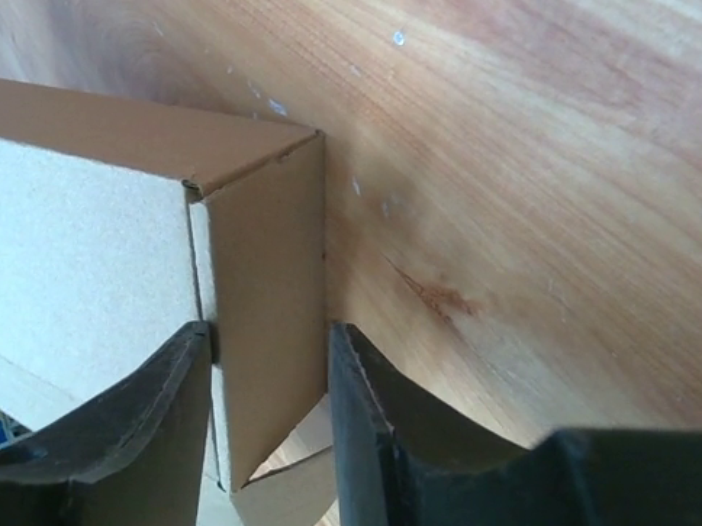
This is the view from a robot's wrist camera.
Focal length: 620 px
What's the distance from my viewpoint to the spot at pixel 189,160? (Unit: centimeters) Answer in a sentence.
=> It's 14.6 cm away.
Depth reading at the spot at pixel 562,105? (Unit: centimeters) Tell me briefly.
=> Close to 11.2 cm.
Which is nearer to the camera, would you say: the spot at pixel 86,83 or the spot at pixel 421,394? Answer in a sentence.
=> The spot at pixel 421,394 is nearer the lens.
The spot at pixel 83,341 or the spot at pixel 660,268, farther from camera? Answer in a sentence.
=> The more distant is the spot at pixel 83,341.
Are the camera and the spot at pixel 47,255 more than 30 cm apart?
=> Nope
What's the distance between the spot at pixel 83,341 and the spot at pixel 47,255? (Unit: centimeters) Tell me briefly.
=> Close to 2.9 cm.
